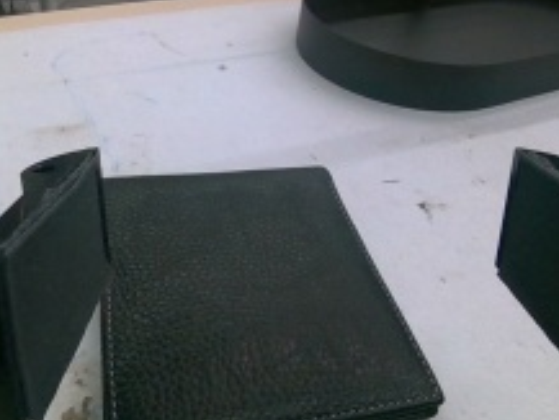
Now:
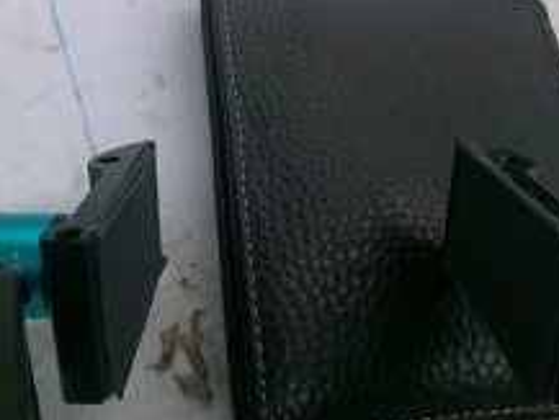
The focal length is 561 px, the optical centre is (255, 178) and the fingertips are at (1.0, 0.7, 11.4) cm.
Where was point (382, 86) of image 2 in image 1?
[206, 240]
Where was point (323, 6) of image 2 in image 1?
[168, 196]
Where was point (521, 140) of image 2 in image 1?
[307, 264]
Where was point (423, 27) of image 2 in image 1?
[245, 199]
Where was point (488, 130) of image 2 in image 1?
[283, 260]
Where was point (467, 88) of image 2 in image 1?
[272, 234]
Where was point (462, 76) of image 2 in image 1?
[269, 226]
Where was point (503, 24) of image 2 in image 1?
[297, 189]
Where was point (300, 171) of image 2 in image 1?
[148, 300]
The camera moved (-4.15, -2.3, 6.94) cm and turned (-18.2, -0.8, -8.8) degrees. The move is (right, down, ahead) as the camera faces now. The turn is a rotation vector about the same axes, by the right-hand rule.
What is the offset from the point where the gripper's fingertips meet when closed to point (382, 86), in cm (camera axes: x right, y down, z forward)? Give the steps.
In image 1: (206, 240)
Lens distortion: small
With the camera's turn undone = (206, 240) rotated by (18.2, 0.8, 8.8) degrees = (218, 53)
Parallax in x = 218 - 382 = -164 px
Pixels from centre = 218 - 255 = -37 px
Depth = (focal length * move right - pixels from centre * move ahead) / parallax = (561 * (-4.15) - (-37) * 6.94) / (-164) = (-2328.15 - (-256.78)) / (-164) = -2071.37 / (-164) = 12.6 cm
Right of the camera = (x - centre x) * depth / focal length = (382 - 255) * 12.6 / 561 = 2.9 cm
Down from the camera = (y - centre y) * depth / focal length = (86 - 178) * 12.6 / 561 = -2.1 cm
From the fingertips = (right, down, depth) - fingertips = (2.9, -2.1, 12.6) - (1.0, 0.7, 11.4) = (1.9, -2.8, 1.2) cm
Between the fingers? no
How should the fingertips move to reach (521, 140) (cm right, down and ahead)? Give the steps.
In image 1: (307, 264)
Lens distortion: small
With the camera's turn undone = (307, 264) rotated by (18.2, 0.8, 8.8) degrees = (315, 93)
Parallax in x = 315 - 521 = -206 px
Pixels from centre = 315 - 255 = 60 px
Depth = (focal length * move right - pixels from centre * move ahead) / parallax = (561 * (-4.15) - 60 * 6.94) / (-206) = (-2328.15 - 416.4) / (-206) = -2744.55 / (-206) = 13.3 cm
Right of the camera = (x - centre x) * depth / focal length = (521 - 255) * 13.3 / 561 = 6.3 cm
Down from the camera = (y - centre y) * depth / focal length = (140 - 178) * 13.3 / 561 = -0.9 cm
From the fingertips = (right, down, depth) - fingertips = (6.3, -0.9, 13.3) - (1.0, 0.7, 11.4) = (5.3, -1.6, 1.9) cm
Between the fingers? no
